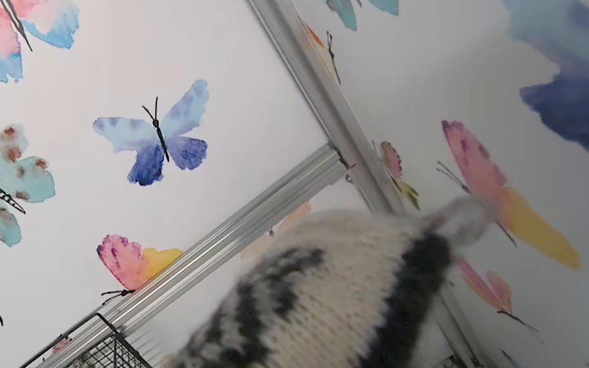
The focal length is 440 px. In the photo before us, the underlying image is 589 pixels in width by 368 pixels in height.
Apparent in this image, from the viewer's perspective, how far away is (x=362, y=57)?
417 mm

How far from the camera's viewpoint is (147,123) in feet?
1.591

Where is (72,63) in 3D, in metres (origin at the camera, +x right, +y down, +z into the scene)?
(-0.238, -0.123, 0.432)

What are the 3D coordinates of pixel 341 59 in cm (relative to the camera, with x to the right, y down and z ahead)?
(3.8, -11.1, 46.0)

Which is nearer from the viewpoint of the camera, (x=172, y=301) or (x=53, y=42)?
(x=53, y=42)

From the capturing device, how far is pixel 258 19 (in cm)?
48.6

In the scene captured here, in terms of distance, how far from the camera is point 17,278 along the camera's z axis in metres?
0.485

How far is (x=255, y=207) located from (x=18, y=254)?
12.04 inches

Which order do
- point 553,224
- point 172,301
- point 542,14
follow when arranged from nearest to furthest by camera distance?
point 542,14 → point 553,224 → point 172,301

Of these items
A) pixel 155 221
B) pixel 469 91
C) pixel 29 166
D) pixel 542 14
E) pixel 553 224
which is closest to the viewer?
pixel 542 14

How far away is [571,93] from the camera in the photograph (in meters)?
0.244

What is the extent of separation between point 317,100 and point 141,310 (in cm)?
33.0

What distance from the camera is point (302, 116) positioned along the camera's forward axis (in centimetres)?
55.2

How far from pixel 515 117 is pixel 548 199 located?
0.205ft

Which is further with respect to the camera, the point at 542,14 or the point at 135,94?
the point at 135,94

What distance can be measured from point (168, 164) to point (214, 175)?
0.059 metres

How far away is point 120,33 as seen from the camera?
0.442 metres

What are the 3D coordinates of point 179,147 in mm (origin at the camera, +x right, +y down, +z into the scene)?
(-138, -41, 508)

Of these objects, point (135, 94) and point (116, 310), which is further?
point (116, 310)

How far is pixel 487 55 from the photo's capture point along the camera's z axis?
0.900 feet

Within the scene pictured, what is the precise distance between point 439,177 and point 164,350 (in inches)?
16.00

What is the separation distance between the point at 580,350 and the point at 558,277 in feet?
0.320

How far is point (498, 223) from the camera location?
407 mm
